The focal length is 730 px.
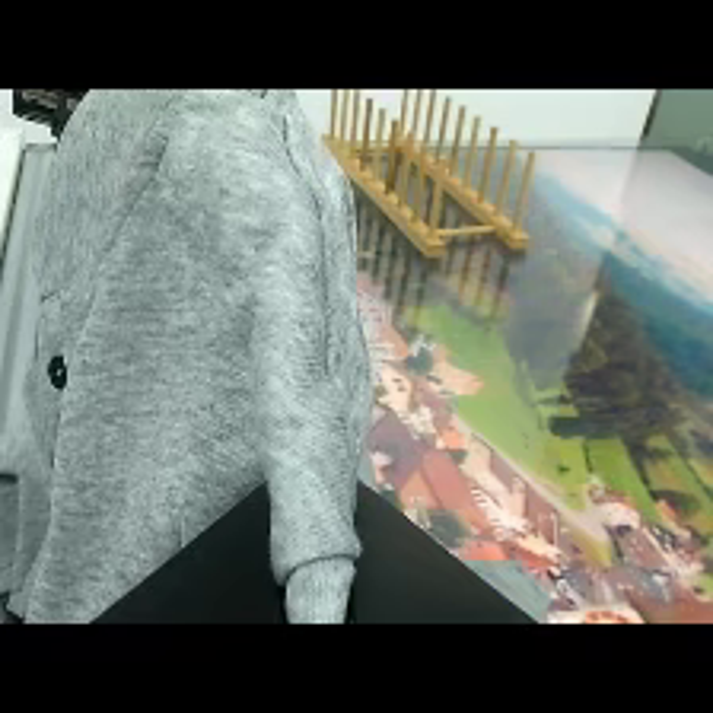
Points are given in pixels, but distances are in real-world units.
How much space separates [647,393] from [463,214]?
41.4 centimetres

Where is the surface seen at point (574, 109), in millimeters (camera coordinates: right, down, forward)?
(445, -479, 1225)

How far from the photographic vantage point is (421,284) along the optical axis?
769 mm

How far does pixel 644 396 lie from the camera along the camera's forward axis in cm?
62.2

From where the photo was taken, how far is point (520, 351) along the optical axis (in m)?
0.672

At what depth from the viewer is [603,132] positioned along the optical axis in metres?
1.259

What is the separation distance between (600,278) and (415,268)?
0.208 meters

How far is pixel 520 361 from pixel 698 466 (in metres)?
0.170

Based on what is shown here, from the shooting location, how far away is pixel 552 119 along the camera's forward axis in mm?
1228

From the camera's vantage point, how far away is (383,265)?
806 millimetres

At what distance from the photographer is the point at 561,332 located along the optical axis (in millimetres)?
704

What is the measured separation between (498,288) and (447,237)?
0.450 feet

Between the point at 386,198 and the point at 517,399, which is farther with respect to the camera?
the point at 386,198

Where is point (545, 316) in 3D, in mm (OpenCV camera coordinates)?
(237, -79, 728)

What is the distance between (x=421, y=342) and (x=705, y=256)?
44.8 centimetres

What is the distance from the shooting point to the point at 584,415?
0.599 meters

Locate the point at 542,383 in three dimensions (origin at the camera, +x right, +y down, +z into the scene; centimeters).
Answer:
(20.1, -1.1, 62.7)

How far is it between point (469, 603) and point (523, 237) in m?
0.809

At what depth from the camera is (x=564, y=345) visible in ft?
2.246
